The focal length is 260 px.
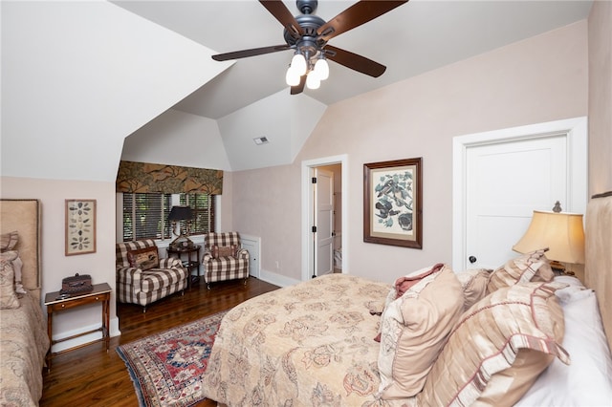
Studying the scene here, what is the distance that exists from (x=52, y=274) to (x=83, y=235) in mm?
443

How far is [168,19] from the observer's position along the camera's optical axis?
201 centimetres

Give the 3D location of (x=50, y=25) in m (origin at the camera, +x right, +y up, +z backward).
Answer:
(-1.82, 1.27, -1.82)

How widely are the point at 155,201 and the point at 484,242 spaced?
4748mm

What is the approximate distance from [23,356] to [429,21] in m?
3.50

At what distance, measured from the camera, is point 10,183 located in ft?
7.77

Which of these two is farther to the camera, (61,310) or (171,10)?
(61,310)

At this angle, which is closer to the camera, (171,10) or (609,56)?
(609,56)

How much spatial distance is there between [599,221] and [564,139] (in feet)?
4.32

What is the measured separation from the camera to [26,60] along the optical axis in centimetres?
191

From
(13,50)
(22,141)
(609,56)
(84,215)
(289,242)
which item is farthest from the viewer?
(289,242)

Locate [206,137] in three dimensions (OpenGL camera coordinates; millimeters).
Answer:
(-1759, 1170, -4496)

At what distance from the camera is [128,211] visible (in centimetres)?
411

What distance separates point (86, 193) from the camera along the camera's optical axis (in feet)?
8.89

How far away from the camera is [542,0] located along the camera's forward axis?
173 cm

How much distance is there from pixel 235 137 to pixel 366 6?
350 centimetres

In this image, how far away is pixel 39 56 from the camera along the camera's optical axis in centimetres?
192

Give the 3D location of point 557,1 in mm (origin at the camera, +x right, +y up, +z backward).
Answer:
(1705, 1374, -1735)

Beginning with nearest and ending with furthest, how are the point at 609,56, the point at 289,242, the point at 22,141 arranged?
1. the point at 609,56
2. the point at 22,141
3. the point at 289,242

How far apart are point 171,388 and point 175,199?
331cm

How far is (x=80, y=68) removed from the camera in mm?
2059

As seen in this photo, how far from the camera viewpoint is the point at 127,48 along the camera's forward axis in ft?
6.86

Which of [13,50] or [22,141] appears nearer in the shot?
[13,50]
